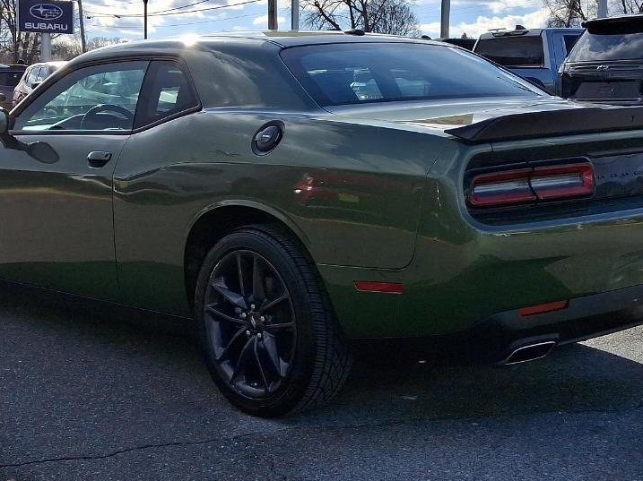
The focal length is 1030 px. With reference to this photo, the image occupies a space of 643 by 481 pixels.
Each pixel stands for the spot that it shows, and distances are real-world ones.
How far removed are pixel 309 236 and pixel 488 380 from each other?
3.93 ft

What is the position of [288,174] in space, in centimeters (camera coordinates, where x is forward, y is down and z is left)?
(358, -23, 12)

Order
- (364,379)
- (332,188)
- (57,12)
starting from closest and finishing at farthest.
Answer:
(332,188) → (364,379) → (57,12)

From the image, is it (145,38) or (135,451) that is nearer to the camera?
(135,451)

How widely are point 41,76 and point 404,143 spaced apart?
20.1m

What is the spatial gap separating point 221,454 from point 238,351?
54 centimetres

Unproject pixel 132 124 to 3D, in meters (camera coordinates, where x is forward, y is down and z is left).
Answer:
(4.37, -0.49, 0.80)

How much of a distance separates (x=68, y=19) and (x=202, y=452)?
66.9m

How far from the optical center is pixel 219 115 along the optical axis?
3967 millimetres

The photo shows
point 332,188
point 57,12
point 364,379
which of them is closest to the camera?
point 332,188

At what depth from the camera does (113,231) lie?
4.30 m

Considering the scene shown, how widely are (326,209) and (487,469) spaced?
3.24 feet

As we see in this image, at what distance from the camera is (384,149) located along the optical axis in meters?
3.36

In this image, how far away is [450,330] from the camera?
3363 millimetres

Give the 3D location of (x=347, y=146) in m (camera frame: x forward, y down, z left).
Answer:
(3.45, -0.32, -0.09)

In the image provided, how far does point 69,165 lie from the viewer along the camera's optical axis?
14.8ft

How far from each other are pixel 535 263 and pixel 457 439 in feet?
2.33

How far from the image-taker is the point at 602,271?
345cm

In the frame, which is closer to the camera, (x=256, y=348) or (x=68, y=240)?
(x=256, y=348)

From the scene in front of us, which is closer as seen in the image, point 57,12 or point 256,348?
point 256,348

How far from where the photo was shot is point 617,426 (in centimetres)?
367

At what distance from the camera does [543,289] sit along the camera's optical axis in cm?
333

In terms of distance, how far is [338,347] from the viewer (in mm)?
3625
